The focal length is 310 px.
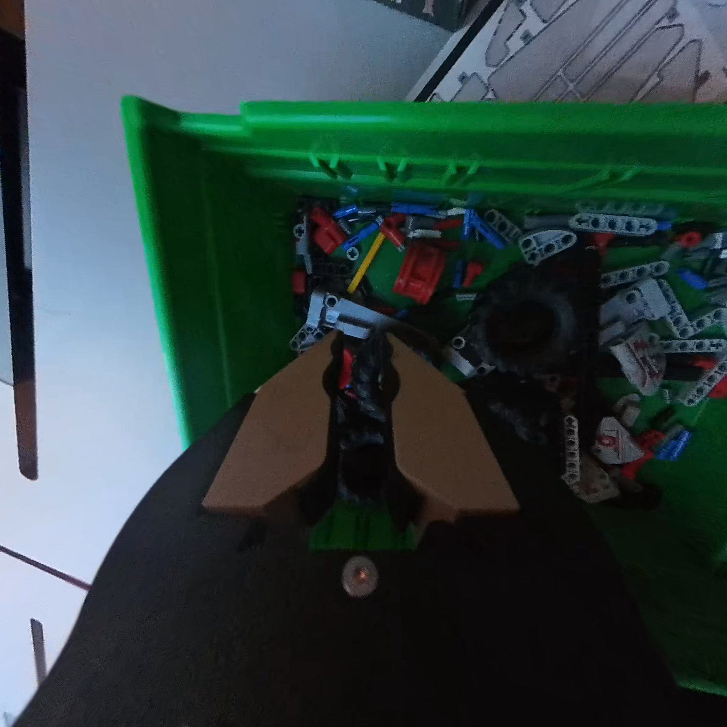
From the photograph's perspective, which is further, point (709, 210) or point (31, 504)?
point (31, 504)

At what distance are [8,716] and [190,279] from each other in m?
1.226

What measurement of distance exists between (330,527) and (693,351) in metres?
0.238

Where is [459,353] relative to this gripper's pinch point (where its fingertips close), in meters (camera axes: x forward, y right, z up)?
(0.030, 0.058, -0.009)

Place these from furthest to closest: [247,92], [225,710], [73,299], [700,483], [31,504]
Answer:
[31,504]
[73,299]
[700,483]
[247,92]
[225,710]

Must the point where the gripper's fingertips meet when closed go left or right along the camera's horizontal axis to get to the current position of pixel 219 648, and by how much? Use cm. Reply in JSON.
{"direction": "left", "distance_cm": 2.0}

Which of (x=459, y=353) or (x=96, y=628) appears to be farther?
(x=459, y=353)

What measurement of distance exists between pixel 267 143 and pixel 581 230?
0.508 feet

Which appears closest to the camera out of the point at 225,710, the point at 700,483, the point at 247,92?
the point at 225,710

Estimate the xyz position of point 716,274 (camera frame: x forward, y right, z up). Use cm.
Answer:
(15.9, 18.4, 4.6)

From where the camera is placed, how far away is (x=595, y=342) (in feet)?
0.554

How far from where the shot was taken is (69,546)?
1.181 feet

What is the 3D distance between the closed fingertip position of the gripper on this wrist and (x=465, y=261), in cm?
7.7

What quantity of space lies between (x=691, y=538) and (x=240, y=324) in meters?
0.295

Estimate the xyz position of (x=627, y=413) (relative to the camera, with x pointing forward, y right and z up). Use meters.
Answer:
(0.190, 0.165, -0.031)

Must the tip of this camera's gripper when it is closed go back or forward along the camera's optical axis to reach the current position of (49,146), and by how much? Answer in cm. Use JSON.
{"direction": "forward", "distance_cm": 3.7}

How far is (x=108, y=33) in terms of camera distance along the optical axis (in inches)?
6.40

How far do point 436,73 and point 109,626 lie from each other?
0.730 feet

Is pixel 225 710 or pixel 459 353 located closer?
pixel 225 710

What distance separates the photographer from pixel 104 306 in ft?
0.748

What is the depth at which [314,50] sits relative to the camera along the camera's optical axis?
0.153 meters

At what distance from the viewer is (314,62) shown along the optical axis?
6.09 inches

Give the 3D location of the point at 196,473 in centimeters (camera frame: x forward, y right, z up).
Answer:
(7.1, -3.9, -2.5)

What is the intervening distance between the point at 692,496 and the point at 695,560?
37 millimetres

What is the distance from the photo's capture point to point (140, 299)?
22.1 centimetres

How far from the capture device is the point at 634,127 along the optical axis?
0.071m

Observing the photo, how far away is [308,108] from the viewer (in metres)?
0.079
